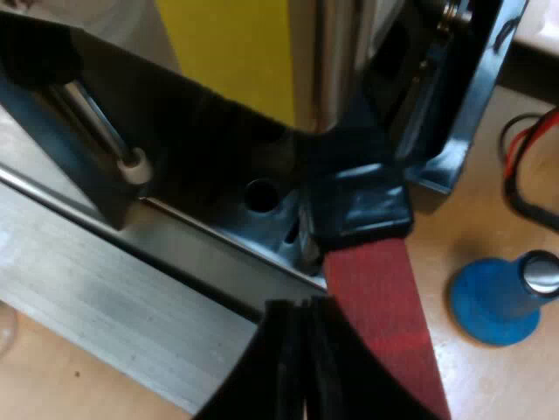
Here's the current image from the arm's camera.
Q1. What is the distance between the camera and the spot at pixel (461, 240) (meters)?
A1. 0.327 meters.

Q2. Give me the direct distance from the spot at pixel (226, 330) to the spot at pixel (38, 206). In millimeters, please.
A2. Around 120 millimeters.

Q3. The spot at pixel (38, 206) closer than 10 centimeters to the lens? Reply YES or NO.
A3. NO

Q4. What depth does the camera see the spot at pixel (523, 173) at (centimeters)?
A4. The spot at pixel (523, 173) sits about 34.2 centimeters away.

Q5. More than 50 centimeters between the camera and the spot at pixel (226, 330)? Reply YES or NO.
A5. NO

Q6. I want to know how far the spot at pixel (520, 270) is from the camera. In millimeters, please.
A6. The camera is 251 millimeters from the spot at pixel (520, 270).

